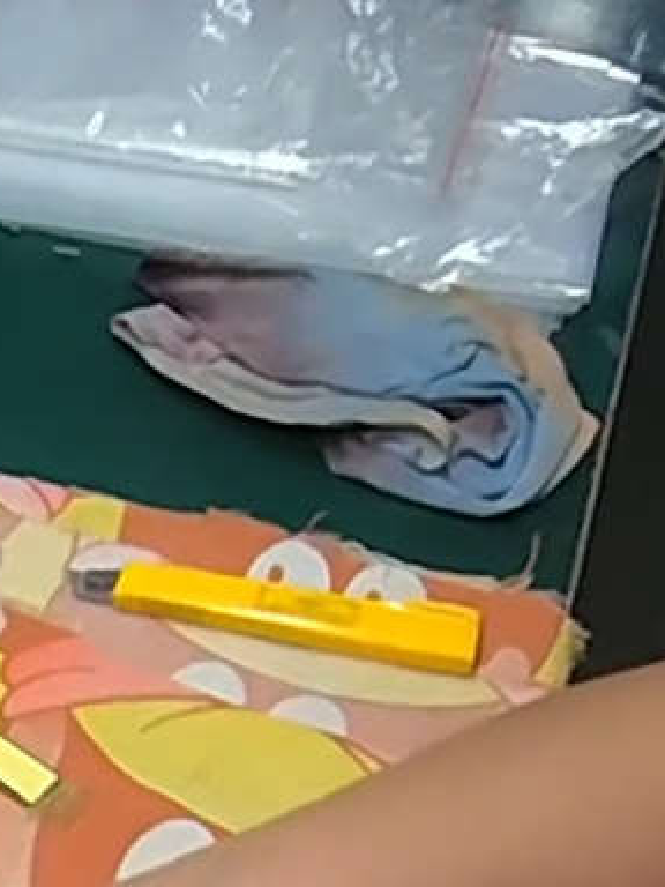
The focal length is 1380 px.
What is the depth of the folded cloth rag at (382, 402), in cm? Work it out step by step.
Endpoints: (121, 310), (591, 443)
Physical size ≈ 18.0 cm
Size in the image = √((591 - 121)² + (443 - 310)²) = 488 px
Distance from the camera = focal length × physical size / size in the image = 1380 × 18.0 / 488 = 50.9 cm
